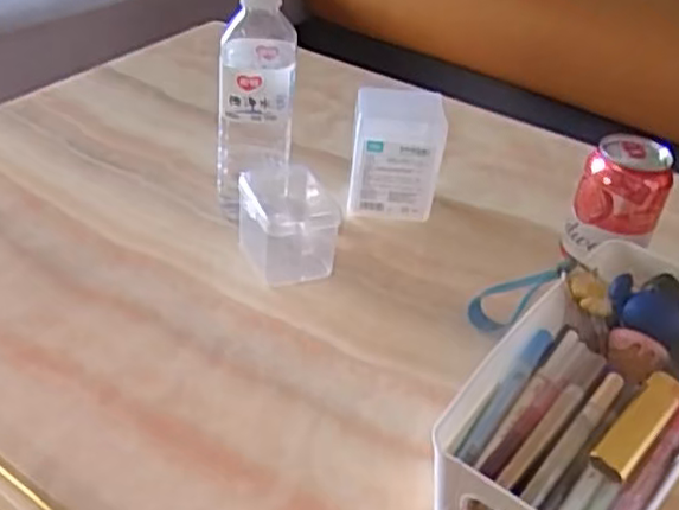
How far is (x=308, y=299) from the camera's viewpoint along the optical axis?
619 mm

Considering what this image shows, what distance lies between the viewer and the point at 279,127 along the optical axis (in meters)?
0.65

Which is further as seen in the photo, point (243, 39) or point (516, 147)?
point (516, 147)

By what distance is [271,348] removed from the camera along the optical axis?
0.57m

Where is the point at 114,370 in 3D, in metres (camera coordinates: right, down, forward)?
(-0.154, 0.079, 0.532)

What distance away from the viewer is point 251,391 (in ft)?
1.75

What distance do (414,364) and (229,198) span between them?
0.737ft

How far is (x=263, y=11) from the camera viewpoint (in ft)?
1.96

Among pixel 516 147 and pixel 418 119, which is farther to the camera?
pixel 516 147

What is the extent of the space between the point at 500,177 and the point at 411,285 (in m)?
0.23

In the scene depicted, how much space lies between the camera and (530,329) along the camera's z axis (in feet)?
1.68

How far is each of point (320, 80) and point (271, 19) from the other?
0.33 metres

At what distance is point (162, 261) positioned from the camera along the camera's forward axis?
25.16 inches

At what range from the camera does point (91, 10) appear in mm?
1218

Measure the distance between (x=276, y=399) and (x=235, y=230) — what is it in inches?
7.81

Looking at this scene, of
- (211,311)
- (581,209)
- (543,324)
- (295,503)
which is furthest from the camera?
(581,209)

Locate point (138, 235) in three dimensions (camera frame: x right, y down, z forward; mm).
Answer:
(-172, -16, 661)

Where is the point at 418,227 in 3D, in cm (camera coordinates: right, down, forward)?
(6.9, -2.5, 70.8)

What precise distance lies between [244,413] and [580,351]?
21.4cm

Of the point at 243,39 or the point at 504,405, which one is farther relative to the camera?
the point at 243,39

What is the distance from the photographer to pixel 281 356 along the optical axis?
56.6cm

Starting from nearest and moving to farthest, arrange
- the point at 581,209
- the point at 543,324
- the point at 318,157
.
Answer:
the point at 543,324
the point at 581,209
the point at 318,157

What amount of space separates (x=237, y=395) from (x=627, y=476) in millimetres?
236
